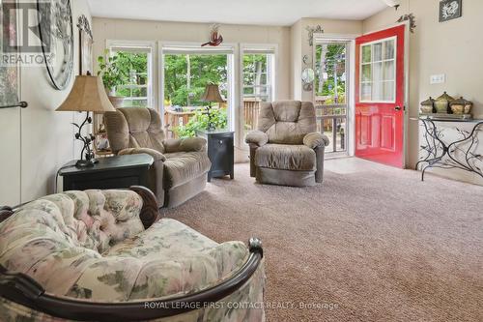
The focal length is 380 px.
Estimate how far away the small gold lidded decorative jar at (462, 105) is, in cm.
453.9
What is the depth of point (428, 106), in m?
4.918
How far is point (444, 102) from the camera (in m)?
4.754
